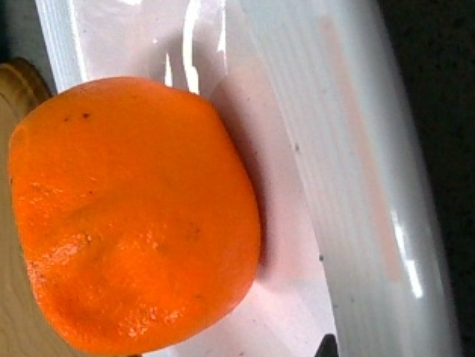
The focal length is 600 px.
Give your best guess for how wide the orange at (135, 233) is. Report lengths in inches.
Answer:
2.3 in.
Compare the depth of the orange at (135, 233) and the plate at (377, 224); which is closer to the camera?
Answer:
The plate.
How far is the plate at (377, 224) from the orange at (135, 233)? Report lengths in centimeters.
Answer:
9.2 cm.
